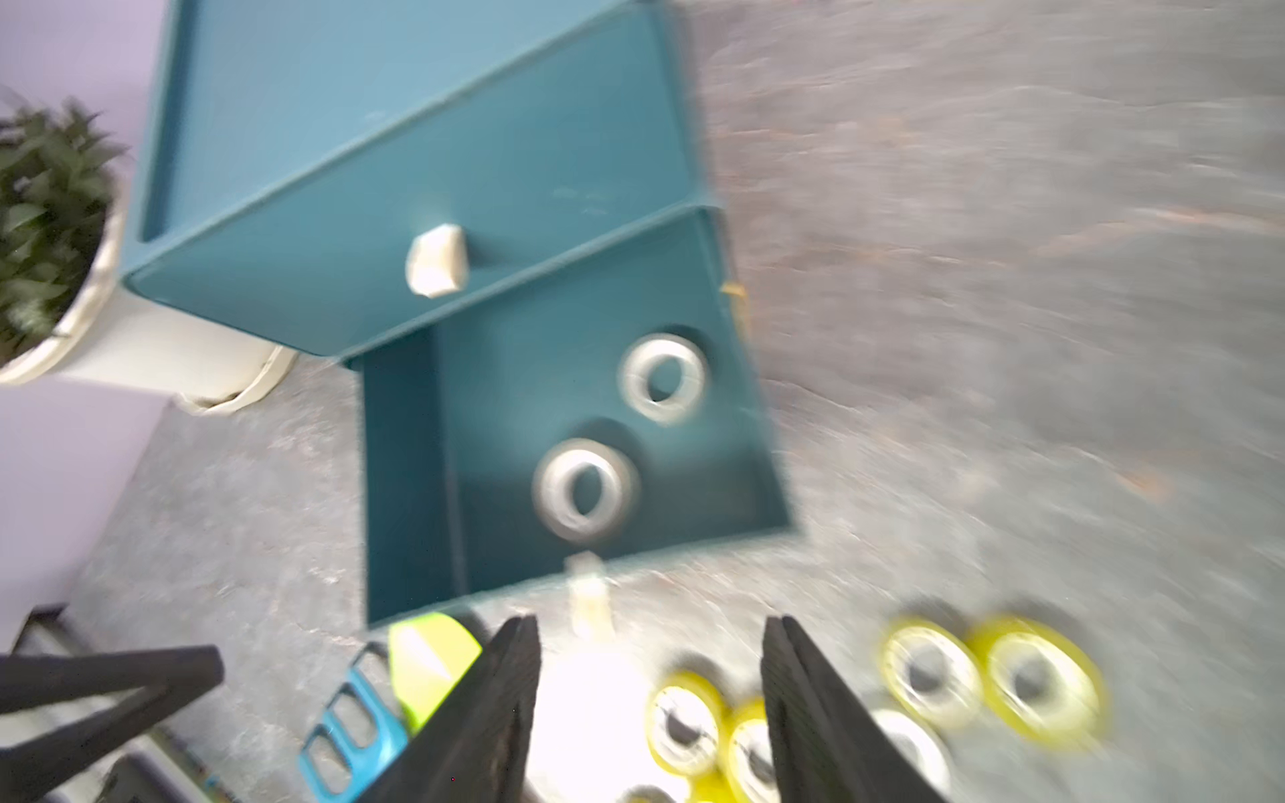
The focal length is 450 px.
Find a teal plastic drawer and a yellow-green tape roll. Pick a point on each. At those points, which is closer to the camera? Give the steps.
Teal plastic drawer: pixel (497, 383), depth: about 26.3 cm
Yellow-green tape roll: pixel (1046, 692), depth: about 22.7 cm
Depths: 22.7 < 26.3
Closer: yellow-green tape roll
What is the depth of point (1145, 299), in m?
0.256
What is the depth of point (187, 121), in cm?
15.2
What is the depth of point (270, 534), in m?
0.386
